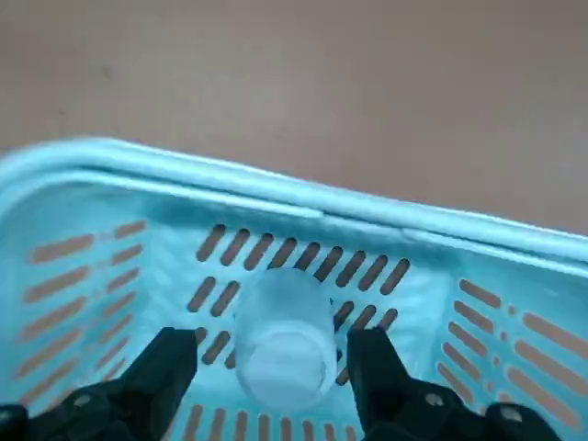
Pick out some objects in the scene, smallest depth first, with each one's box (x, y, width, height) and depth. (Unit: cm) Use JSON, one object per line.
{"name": "translucent plastic cup", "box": [235, 268, 101, 144], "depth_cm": 18.7}
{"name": "light blue plastic basket", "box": [0, 139, 588, 302], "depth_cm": 19.9}

